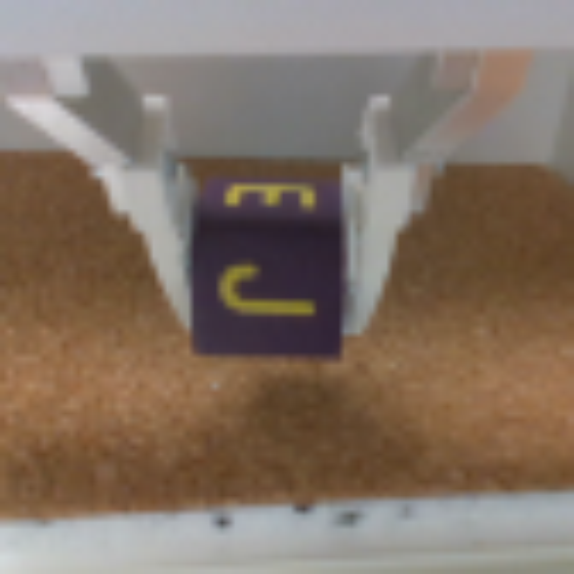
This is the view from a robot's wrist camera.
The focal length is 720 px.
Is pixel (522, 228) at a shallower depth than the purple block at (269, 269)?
no
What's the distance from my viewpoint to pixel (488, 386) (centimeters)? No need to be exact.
approx. 24 centimeters
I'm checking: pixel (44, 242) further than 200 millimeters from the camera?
yes
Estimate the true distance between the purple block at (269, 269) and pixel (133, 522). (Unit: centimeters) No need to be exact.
approx. 8 centimeters
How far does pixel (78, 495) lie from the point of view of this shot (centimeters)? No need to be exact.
approx. 19 centimeters
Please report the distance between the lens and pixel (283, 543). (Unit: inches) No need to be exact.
approx. 8 inches
